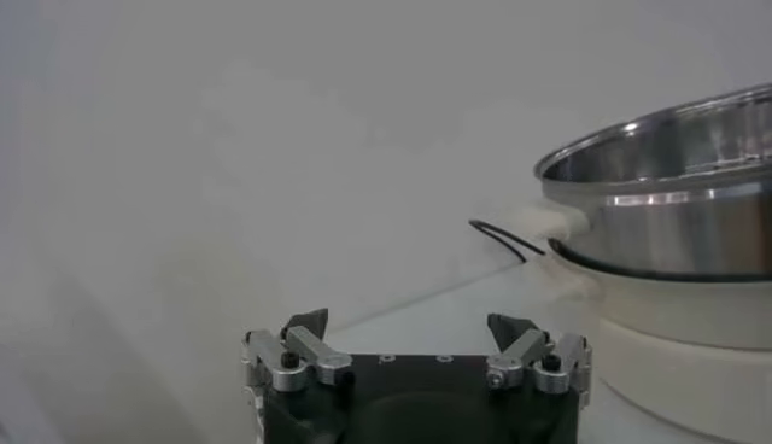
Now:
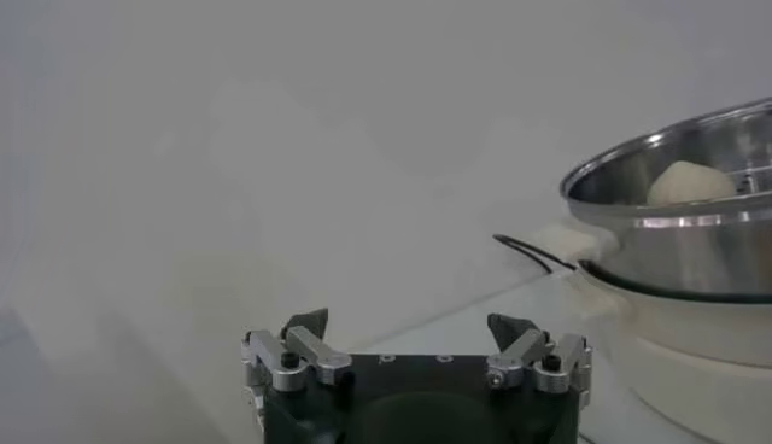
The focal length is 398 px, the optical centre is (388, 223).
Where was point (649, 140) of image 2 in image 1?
[625, 128]
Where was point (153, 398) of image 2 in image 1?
[114, 377]
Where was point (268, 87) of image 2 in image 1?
[245, 58]
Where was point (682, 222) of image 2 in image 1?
[651, 200]
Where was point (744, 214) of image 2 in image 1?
[710, 191]
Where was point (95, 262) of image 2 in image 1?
[55, 232]
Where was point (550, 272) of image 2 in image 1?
[524, 260]
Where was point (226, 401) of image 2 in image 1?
[190, 381]
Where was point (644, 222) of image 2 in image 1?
[615, 200]
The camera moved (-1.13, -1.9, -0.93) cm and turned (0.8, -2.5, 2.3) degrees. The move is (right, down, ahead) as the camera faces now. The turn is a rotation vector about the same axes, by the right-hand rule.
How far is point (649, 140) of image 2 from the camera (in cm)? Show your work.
Same point in image 1: (625, 128)
Lens distortion: small
Corrected for the turn = (625, 128) rotated by (-0.8, 2.5, -2.3) degrees = (644, 121)
Shift in y = 121 − 140 = -19 px
Pixels from centre = 121 − 223 = -102 px
Depth = (focal length × move down − pixels from centre × move ahead) ÷ shift = (398 × (-1.9) − (-102) × (-0.93)) ÷ (-19) = (-756.2 − 94.86) ÷ (-19) = -851.06 ÷ (-19) = 44.8 cm
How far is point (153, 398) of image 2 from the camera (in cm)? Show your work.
Same point in image 1: (114, 377)
Lens distortion: small
Corrected for the turn = (114, 377) rotated by (-0.8, 2.5, -2.3) degrees = (144, 389)
Shift in x = 144 − 153 = -9 px, too small to triangulate
Depth ≈ 67.3 cm
